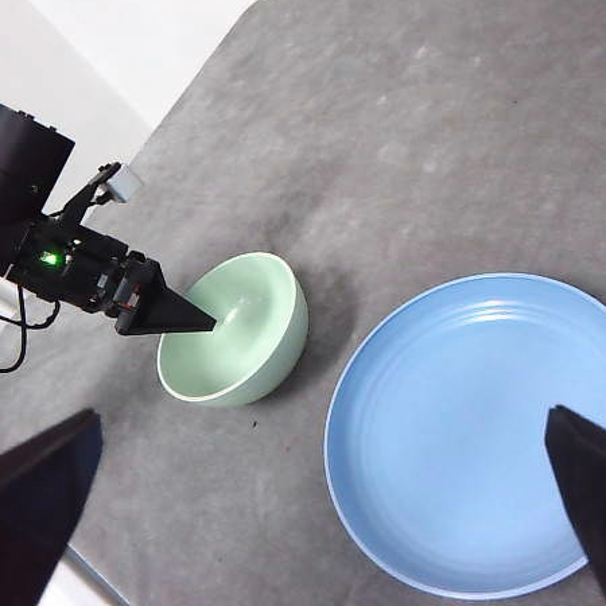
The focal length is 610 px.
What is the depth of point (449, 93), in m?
0.586
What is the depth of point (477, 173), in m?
0.504
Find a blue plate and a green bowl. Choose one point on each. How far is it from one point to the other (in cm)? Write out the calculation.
Blue plate: pixel (442, 485), depth ≈ 36.4 cm
Green bowl: pixel (233, 364), depth ≈ 51.4 cm
Offset across the image ≈ 15.6 cm
Depth offset = 51.4 - 36.4 = 15.0 cm
Distance = √(offset across the image² + depth offset²) = √(15.6² + 15.0²) = 21.6 cm
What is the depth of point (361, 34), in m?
0.742
